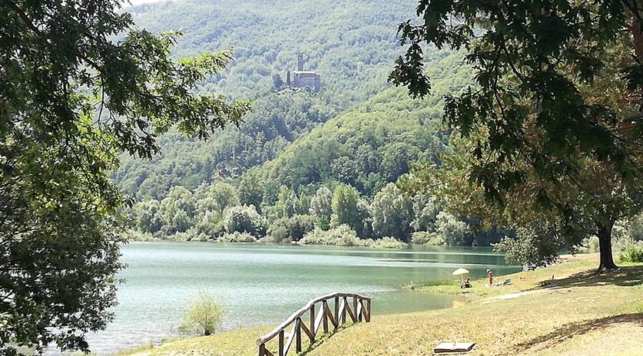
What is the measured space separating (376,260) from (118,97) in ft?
238

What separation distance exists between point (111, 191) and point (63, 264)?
13.8ft

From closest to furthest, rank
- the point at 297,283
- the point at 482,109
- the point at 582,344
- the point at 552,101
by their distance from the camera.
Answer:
1. the point at 552,101
2. the point at 482,109
3. the point at 582,344
4. the point at 297,283

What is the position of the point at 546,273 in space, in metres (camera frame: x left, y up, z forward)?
(-13.69, -5.82, 38.81)

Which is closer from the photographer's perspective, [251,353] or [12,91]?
[12,91]

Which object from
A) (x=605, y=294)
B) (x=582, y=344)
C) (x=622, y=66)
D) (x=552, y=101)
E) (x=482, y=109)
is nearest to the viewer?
(x=552, y=101)

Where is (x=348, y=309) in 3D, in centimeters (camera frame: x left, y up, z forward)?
(-82, -406, 1959)

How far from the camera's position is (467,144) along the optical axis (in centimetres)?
2244

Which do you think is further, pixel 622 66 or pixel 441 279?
pixel 441 279

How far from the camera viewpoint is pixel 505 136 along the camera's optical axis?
26.6 ft

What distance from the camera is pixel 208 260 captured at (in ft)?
255

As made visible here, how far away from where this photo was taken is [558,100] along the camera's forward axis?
705 centimetres

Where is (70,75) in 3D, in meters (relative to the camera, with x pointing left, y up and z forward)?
(3.68, 1.51, 9.38)

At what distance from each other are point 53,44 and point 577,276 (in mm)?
30792

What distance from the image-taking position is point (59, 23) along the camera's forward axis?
8.30 metres

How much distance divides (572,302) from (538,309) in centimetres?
249

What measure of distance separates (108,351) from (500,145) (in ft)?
67.4

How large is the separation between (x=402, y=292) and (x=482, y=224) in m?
21.6

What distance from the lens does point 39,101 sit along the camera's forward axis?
8.20 meters

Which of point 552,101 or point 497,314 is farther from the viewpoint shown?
point 497,314

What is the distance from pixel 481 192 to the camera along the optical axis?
21312mm

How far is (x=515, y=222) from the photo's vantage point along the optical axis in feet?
81.0

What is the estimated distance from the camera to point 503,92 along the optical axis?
29.4ft
